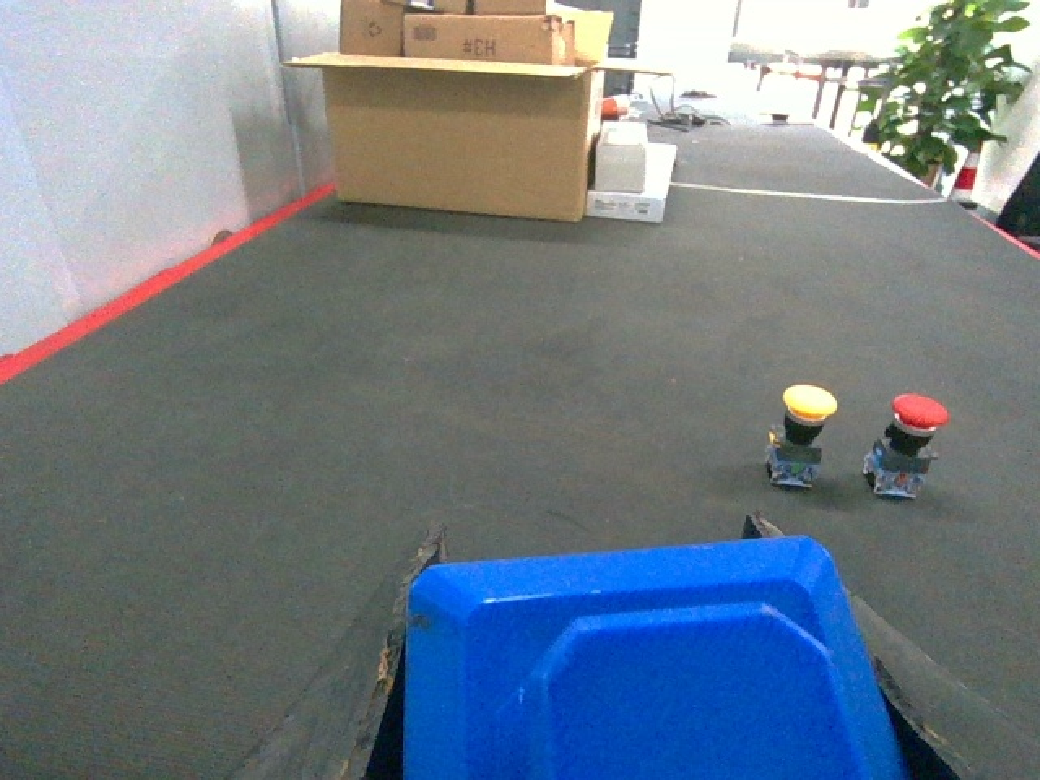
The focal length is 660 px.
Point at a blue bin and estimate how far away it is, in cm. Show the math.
Pixel: (709, 662)
Edges: (407, 658), (868, 658)
Size in the image = 868 - 407 = 461 px
Actual size ~ 4.7 cm
Depth = focal length * actual size / size in the image = 660 * 4.7 / 461 = 6.7 cm
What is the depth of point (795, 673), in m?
0.062
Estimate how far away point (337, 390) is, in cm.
64.9
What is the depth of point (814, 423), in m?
0.496
